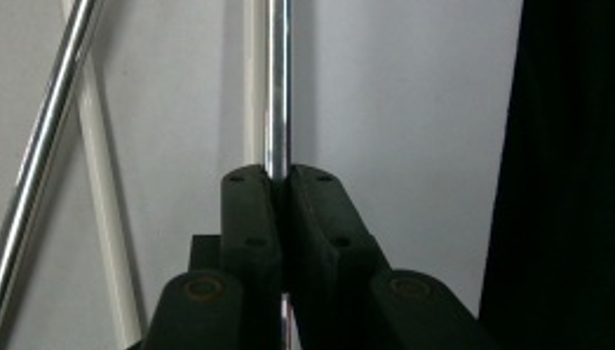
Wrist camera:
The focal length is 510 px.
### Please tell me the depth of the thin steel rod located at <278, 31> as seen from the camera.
4.6 inches

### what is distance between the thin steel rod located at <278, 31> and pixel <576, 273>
5.0 inches

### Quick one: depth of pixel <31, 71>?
4.6 inches

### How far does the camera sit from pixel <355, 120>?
4.8 inches

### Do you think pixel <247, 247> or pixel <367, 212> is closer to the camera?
pixel <247, 247>

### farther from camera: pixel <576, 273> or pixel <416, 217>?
pixel <576, 273>

